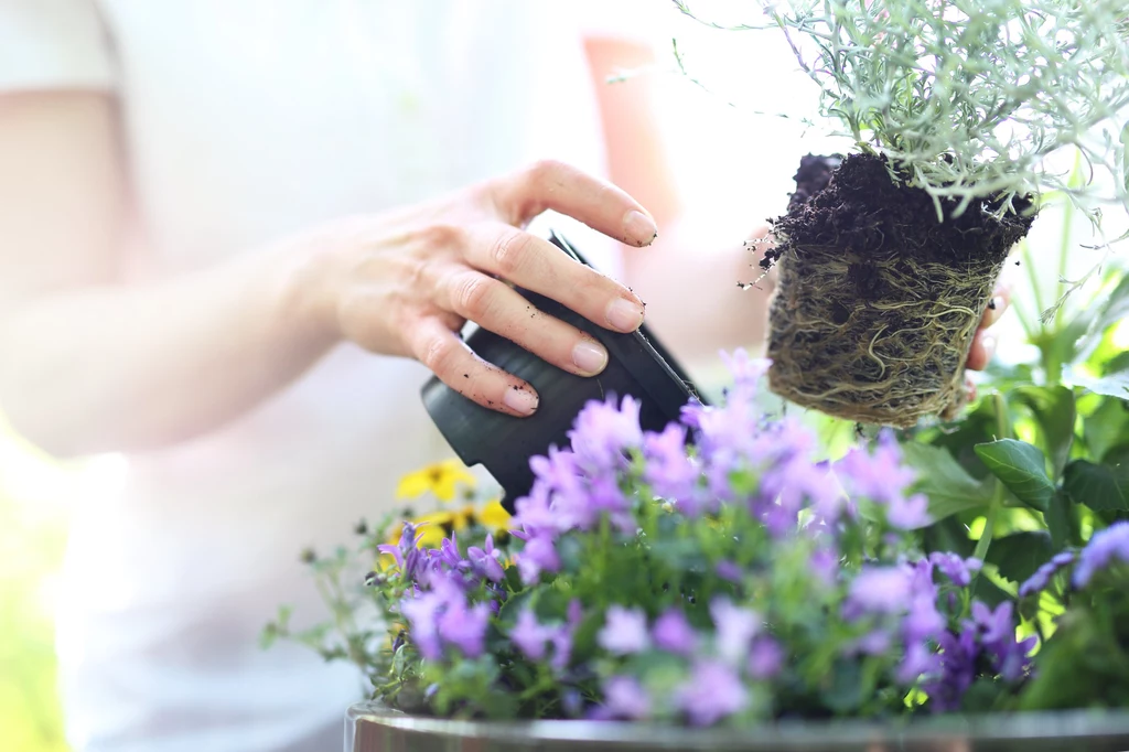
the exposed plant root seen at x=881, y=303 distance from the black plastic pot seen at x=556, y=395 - 5.1 inches
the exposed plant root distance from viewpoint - 16.6 inches
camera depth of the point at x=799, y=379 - 18.4 inches
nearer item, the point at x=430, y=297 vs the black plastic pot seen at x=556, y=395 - the black plastic pot seen at x=556, y=395
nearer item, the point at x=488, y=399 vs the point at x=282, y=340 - the point at x=488, y=399
